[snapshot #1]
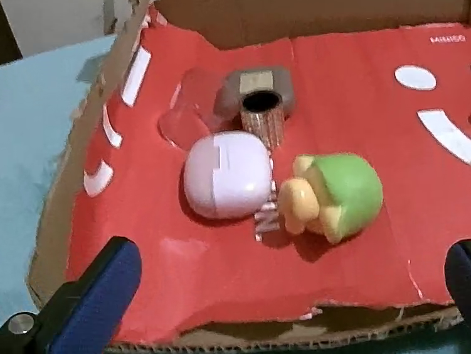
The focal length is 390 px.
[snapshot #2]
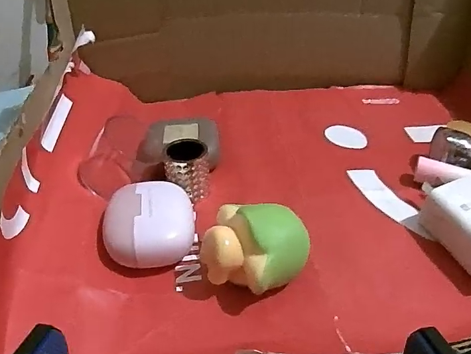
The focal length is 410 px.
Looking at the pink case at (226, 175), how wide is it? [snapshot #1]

about 4.6 cm

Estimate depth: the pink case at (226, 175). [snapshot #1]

about 18.8 cm

